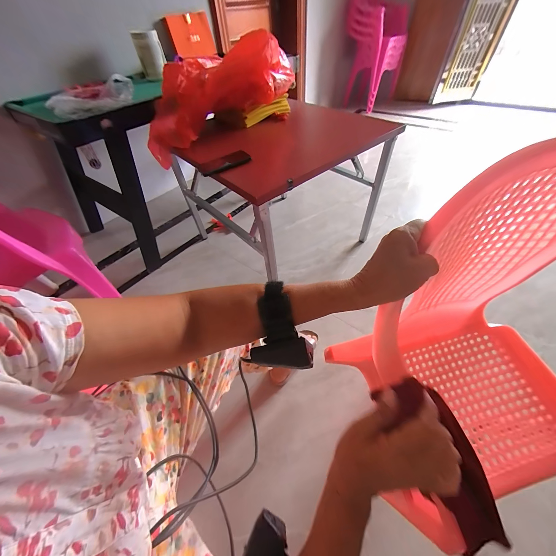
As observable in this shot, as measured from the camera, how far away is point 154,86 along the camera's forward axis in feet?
3.697

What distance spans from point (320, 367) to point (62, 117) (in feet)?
3.976

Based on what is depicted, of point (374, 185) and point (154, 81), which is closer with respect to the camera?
point (374, 185)

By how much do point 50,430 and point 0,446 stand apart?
1.20 inches

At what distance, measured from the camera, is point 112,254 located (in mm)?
1313

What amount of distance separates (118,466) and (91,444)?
38 mm

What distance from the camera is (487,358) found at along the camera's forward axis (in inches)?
19.90

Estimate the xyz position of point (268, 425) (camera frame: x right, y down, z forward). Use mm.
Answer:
(-29, 458, 732)

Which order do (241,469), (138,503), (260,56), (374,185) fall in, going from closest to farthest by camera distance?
(138,503), (241,469), (260,56), (374,185)

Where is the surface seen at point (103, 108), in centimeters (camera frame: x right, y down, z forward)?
(-57.0, -55.1, 76.8)

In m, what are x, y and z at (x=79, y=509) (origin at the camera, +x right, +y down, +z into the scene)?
(-0.165, 0.192, 0.195)

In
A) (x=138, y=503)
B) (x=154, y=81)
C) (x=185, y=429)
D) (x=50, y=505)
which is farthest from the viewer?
(x=154, y=81)

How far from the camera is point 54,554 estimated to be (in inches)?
6.60

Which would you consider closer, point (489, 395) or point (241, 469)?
point (489, 395)

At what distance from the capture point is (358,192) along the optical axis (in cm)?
156.8

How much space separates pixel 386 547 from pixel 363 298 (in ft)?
2.326

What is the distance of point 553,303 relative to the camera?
0.921 metres

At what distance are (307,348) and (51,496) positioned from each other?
0.236 metres

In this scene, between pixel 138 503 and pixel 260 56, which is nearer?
pixel 138 503

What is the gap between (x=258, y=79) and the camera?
0.792 meters

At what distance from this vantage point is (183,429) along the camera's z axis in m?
0.398

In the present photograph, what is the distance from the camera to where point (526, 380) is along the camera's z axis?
476 millimetres

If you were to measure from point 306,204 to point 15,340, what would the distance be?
5.191 ft
